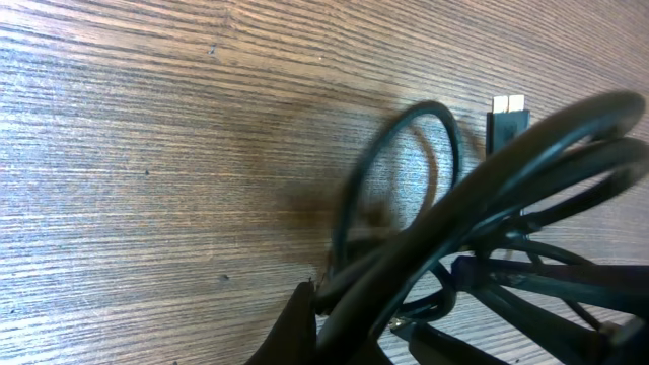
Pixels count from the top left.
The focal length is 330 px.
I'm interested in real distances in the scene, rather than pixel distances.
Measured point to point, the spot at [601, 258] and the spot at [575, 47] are 17.7 centimetres apart.
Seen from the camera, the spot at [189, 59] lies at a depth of 11.4 centimetres.
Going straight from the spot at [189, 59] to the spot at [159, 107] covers 2.0 centimetres.
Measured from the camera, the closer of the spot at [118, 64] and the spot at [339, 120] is the spot at [118, 64].
